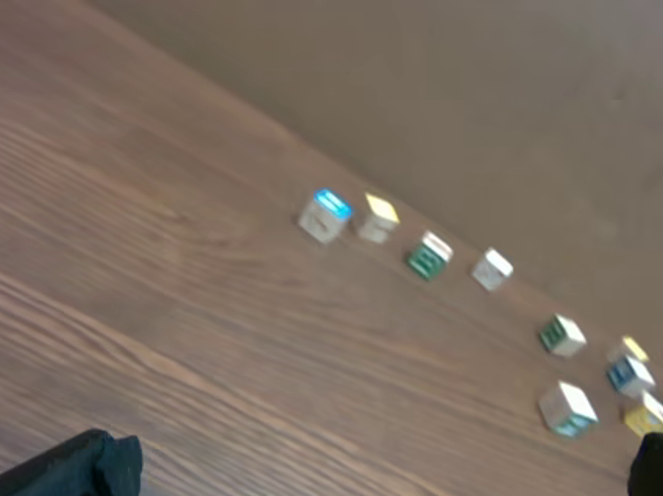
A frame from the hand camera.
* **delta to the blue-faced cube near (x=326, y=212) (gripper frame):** Left by 1.3 inches; down by 2.5 inches; forward by 13.4 inches.
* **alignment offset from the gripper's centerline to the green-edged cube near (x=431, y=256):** Right by 2.5 inches; down by 4.8 inches.
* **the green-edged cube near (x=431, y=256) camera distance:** 19.3 inches.
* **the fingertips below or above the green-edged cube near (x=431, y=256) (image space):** Below.
